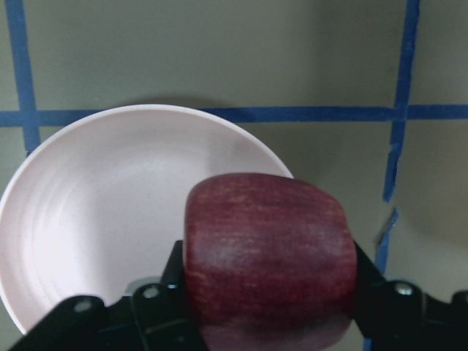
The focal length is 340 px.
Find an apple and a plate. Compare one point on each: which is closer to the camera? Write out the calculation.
Apple: pixel (270, 263), depth ≈ 11.8 cm
Plate: pixel (93, 205), depth ≈ 22.2 cm
Compare the depths: 11.8 < 22.2
Closer: apple
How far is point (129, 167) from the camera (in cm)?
21.7
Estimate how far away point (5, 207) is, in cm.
19.5
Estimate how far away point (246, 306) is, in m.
0.115
